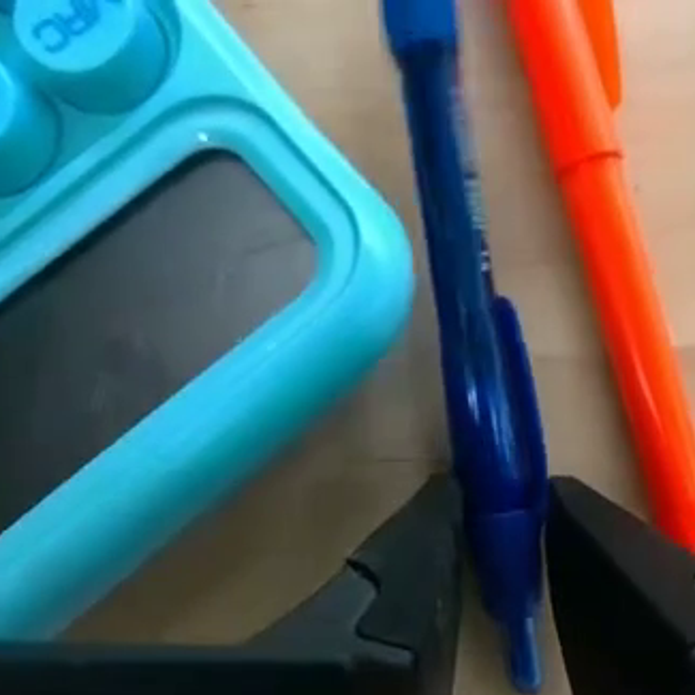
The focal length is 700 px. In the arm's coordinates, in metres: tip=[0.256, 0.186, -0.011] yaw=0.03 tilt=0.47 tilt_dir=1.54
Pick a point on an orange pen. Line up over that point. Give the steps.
Orange pen: pixel (619, 302)
Where the gripper would land: (515, 511)
Gap right in the image ≈ 0.017 m
Gap up in the image ≈ 0.034 m
Image right, in the arm's axes = (cos(yaw), sin(yaw)) = (cos(0.03), sin(0.03)) = (1.000, 0.030)
Image up, in the arm's axes = (-sin(yaw), cos(yaw)) = (-0.030, 1.000)
Move = gap right × image right + gap up × image up = 0.017 × (1.000, 0.030) + 0.034 × (-0.030, 1.000) = (0.016, 0.035) m
Goal = tip + move = (0.256, 0.186) + (0.016, 0.035) = (0.272, 0.221) m
Length of the move = √(0.016² + 0.035²) = 0.038 m
Lined up to begin with (within 0.02 m)? 0.038 ≥ 0.02, so no
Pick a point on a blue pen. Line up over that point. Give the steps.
Blue pen: pixel (469, 345)
Where the gripper would land: (515, 511)
Gap right in the image ≈ -0.007 m
Gap up in the image ≈ 0.024 m
Image right, in the arm's axes = (cos(yaw), sin(yaw)) = (cos(0.03), sin(0.03)) = (1.000, 0.030)
Image up, in the arm's axes = (-sin(yaw), cos(yaw)) = (-0.030, 1.000)
Move = gap right × image right + gap up × image up = -0.007 × (1.000, 0.030) + 0.024 × (-0.030, 1.000) = (-0.008, 0.024) m
Goal = tip + move = (0.256, 0.186) + (-0.008, 0.024) = (0.248, 0.210) m
Length of the move = √((-0.008)² + 0.024²) = 0.025 m
Lined up to begin with (within 0.02 m)? 0.025 ≥ 0.02, so no
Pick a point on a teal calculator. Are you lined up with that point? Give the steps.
Teal calculator: pixel (22, 321)
Where the gripper would land: (515, 511)
Gap right in the image ≈ -0.067 m
Gap up in the image ≈ 0.026 m
Image right, in the arm's axes = (cos(yaw), sin(yaw)) = (cos(0.03), sin(0.03)) = (1.000, 0.030)
Image up, in the arm's axes = (-sin(yaw), cos(yaw)) = (-0.030, 1.000)
Move = gap right × image right + gap up × image up = -0.067 × (1.000, 0.030) + 0.026 × (-0.030, 1.000) = (-0.068, 0.024) m
Goal = tip + move = (0.256, 0.186) + (-0.068, 0.024) = (0.188, 0.210) m
Length of the move = √((-0.068)² + 0.024²) = 0.072 m
Lined up (within 0.02 m)? 0.072 ≥ 0.02, so no
